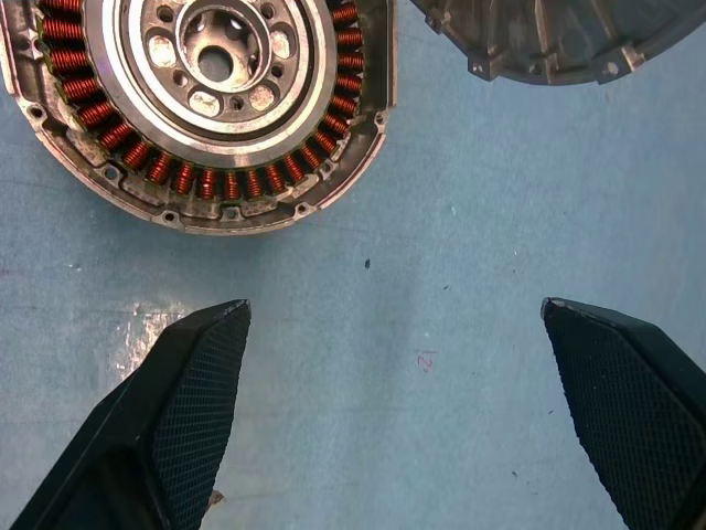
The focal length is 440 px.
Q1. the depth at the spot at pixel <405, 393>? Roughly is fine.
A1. Depth: 19 cm.

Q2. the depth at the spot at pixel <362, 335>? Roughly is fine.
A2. Depth: 18 cm.

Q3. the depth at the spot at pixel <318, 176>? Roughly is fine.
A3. Depth: 13 cm.

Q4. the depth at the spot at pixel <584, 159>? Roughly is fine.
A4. Depth: 21 cm.

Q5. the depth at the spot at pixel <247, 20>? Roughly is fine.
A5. Depth: 12 cm.

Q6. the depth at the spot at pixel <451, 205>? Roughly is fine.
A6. Depth: 18 cm.

